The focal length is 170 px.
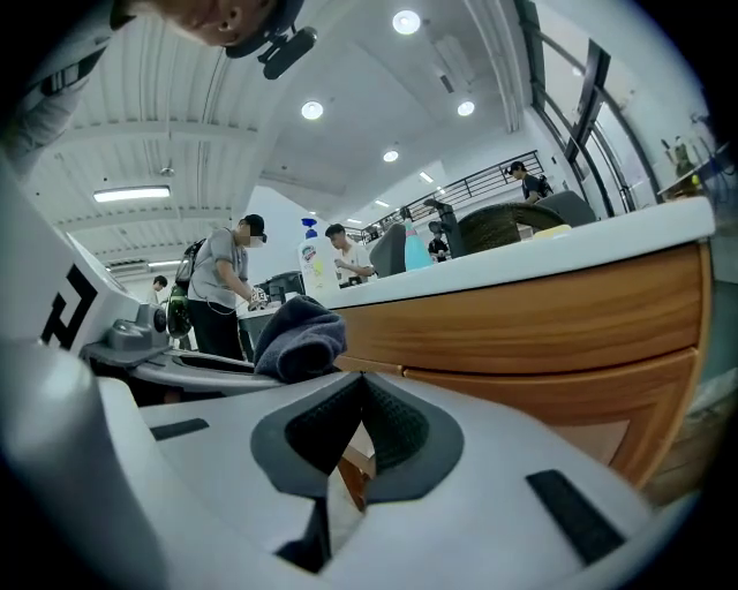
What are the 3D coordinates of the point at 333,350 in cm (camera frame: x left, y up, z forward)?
(2.3, -4.1, 11.4)

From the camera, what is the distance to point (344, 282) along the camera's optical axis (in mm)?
1671

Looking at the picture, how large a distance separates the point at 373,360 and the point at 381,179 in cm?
676.9

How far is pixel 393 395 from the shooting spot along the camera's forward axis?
76 millimetres

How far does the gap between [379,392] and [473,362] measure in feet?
0.312

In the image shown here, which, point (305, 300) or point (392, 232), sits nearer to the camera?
point (305, 300)

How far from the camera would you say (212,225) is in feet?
9.645

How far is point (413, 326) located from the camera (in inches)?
6.57

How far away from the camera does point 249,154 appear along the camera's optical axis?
1631mm

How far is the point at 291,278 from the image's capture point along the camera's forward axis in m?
2.676

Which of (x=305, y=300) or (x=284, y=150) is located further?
(x=284, y=150)

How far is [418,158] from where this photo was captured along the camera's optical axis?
4.774 metres

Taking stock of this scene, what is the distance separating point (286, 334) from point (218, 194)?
3674mm

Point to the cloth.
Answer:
[300, 334]

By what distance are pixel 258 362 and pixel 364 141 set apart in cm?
568.7

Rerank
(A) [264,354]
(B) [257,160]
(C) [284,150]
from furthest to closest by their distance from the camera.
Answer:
(C) [284,150] > (B) [257,160] > (A) [264,354]

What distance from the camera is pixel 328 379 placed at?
94 millimetres

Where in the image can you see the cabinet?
(554,312)

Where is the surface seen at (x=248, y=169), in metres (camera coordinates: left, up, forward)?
(1.649, 1.672, 1.851)
